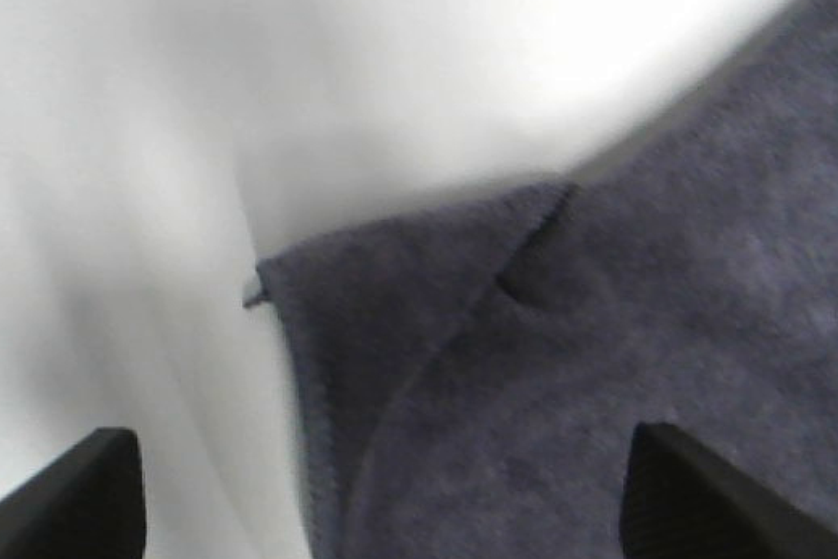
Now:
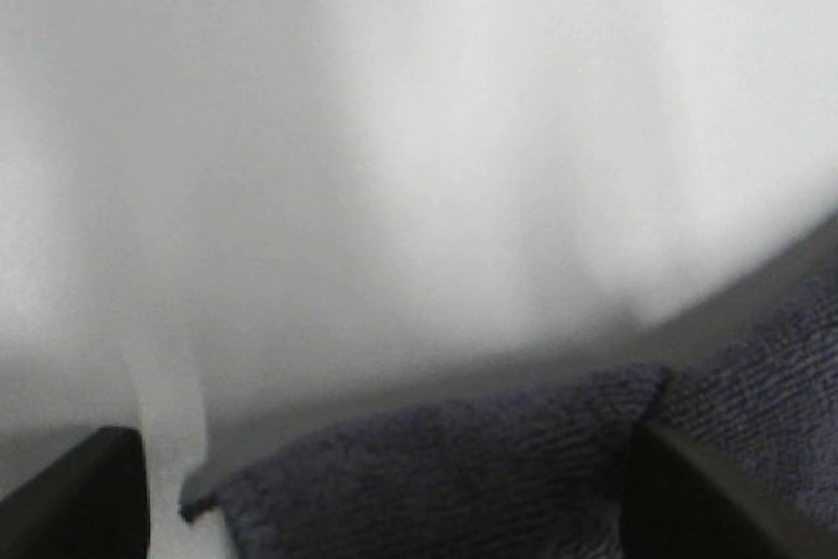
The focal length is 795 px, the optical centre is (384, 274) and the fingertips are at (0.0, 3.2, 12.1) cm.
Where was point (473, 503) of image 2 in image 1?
[427, 267]
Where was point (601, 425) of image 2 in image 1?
[516, 215]
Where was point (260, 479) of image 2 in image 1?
[287, 262]
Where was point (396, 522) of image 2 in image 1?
[375, 280]
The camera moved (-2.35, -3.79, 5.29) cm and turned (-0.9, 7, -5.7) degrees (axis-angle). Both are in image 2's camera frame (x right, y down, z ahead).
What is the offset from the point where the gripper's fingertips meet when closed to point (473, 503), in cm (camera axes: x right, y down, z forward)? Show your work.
Match in image 1: (427, 267)
Lens distortion: small
Corrected for the turn = (427, 267) rotated by (0.9, -7, 5.7) degrees = (331, 254)
Disparity in y = 254 - 503 = -249 px
Pixels from centre = 254 - 274 = -20 px
Depth = (focal length * move down - pixels from centre * move ahead) / disparity = (795 * (-3.79) - (-20) * 5.29) / (-249) = (-3013.05 - (-105.8)) / (-249) = -2907.25 / (-249) = 11.7 cm
Right of the camera = (x - centre x) * depth / focal length = (473 - 384) * 11.7 / 795 = 1.3 cm
Down from the camera = (y - centre y) * depth / focal length = (503 - 274) * 11.7 / 795 = 3.4 cm
Offset = (right, down, depth) - fingertips = (1.3, 3.4, 11.7) - (0.0, 3.2, 12.1) = (1.3, 0.2, -0.4) cm
Between the fingers? yes
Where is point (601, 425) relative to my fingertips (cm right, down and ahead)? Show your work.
Match in image 1: (516, 215)
Lens distortion: small
Corrected for the turn = (516, 215) rotated by (0.9, -7, 5.7) degrees = (424, 212)
Disparity in y = 212 - 425 = -213 px
Pixels from centre = 212 - 274 = -62 px
Depth = (focal length * move down - pixels from centre * move ahead) / disparity = (795 * (-3.79) - (-62) * 5.29) / (-213) = (-3013.05 - (-327.98)) / (-213) = -2685.07 / (-213) = 12.6 cm
Right of the camera = (x - centre x) * depth / focal length = (601 - 384) * 12.6 / 795 = 3.4 cm
Down from the camera = (y - centre y) * depth / focal length = (425 - 274) * 12.6 / 795 = 2.4 cm
Offset = (right, down, depth) - fingertips = (3.4, 2.4, 12.6) - (0.0, 3.2, 12.1) = (3.4, -0.8, 0.5) cm
Between the fingers? maybe
